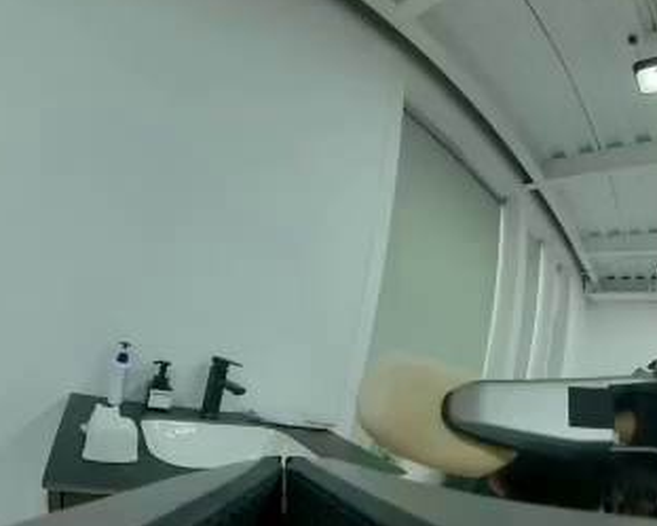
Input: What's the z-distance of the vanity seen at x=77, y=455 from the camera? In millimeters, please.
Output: 368
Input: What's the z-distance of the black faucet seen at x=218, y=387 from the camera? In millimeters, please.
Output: 826
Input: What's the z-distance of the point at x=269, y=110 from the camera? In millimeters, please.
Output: 1120
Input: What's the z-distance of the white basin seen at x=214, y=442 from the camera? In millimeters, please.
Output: 742
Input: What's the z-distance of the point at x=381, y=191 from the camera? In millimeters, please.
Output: 1437
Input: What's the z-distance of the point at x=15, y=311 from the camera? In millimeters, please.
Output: 573
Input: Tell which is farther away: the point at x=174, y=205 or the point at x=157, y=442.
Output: point at x=174, y=205
